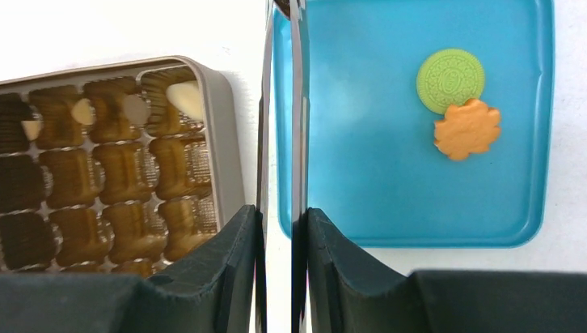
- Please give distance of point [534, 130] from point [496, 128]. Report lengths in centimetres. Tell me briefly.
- The Euclidean distance from point [534, 130] to point [496, 128] measures 3.7 cm.
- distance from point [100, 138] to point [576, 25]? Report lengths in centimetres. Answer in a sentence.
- Measured in 3D, the distance from point [100, 138] to point [576, 25] is 34.4 cm.
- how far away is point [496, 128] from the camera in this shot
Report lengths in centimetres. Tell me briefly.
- Along the camera's viewing axis, point [496, 128] is 23.1 cm out.
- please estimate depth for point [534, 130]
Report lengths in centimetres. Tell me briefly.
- The picture puts point [534, 130] at a depth of 24.5 cm.
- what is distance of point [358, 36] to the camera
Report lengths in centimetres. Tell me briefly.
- Point [358, 36] has a depth from the camera of 25.2 cm.
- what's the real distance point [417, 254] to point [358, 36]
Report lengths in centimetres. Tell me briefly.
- Going straight from point [417, 254] to point [358, 36] covers 16.6 cm.
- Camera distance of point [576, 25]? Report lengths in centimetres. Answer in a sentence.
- Seen from the camera, point [576, 25] lies at a depth of 23.7 cm.
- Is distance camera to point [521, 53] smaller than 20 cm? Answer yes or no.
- no
